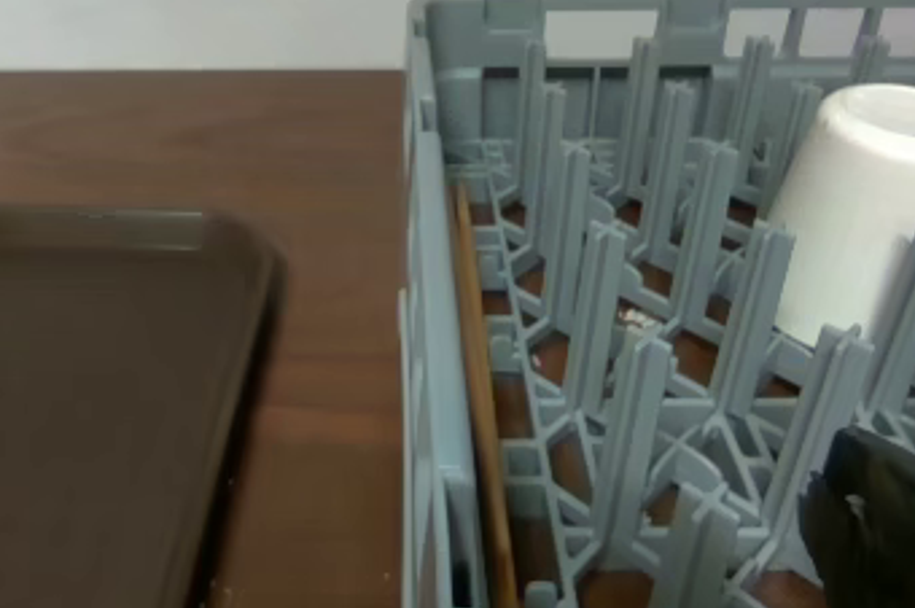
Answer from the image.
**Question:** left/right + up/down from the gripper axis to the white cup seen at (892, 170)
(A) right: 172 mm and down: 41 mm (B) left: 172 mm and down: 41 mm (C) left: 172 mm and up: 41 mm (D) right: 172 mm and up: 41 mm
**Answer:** (A) right: 172 mm and down: 41 mm

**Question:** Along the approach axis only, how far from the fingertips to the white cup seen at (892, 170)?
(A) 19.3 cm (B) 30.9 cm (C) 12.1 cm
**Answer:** (A) 19.3 cm

